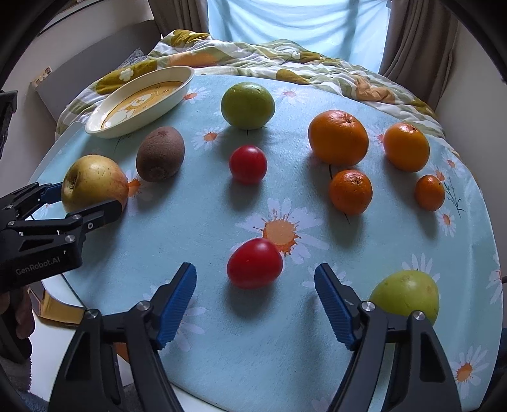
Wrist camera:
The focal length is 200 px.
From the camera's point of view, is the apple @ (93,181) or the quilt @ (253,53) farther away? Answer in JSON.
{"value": "quilt"}
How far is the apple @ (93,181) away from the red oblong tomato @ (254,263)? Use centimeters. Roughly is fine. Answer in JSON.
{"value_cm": 14}
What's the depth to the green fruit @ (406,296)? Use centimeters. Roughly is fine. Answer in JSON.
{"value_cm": 8}
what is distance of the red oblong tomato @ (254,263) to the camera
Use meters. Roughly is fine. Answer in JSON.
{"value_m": 0.11}
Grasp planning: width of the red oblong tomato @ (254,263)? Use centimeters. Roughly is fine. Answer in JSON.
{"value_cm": 3}
